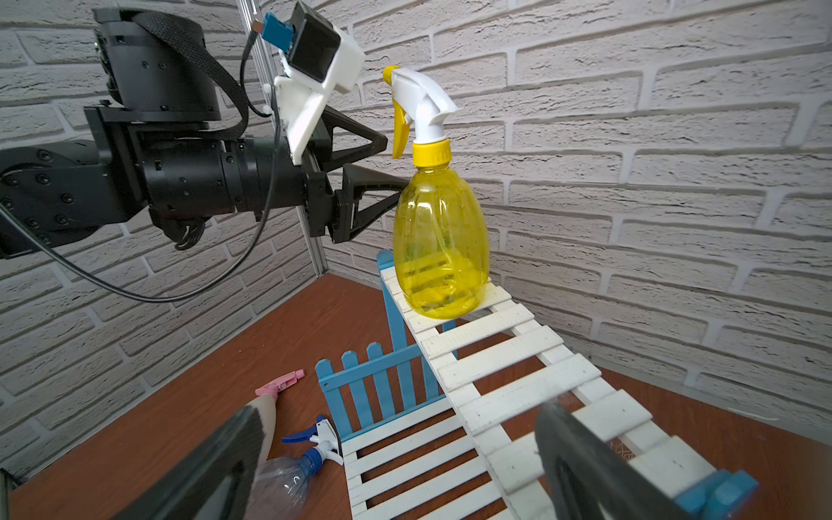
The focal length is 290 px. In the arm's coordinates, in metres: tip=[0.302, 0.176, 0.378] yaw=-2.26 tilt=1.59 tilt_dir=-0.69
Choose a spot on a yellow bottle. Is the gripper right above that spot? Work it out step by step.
Yellow bottle: at (440, 251)
Where the gripper would land: below the image
Error right in the image ≈ 0.030 m
Error up in the image ≈ 0.151 m
Image right, in the arm's axes = (cos(yaw), sin(yaw)) = (cos(-2.26), sin(-2.26)) = (-0.636, -0.772)
Image up, in the arm's axes = (-sin(yaw), cos(yaw)) = (0.772, -0.636)
Move = error right × image right + error up × image up = 0.030 × (-0.636, -0.772) + 0.151 × (0.772, -0.636) = (0.097, -0.119) m
Target = tip + move = (0.302, 0.176) + (0.097, -0.119) = (0.399, 0.057) m
Distance to move = √(0.097² + (-0.119)²) = 0.154 m
Lined up (within 0.02 m)? 0.154 ≥ 0.02, so no
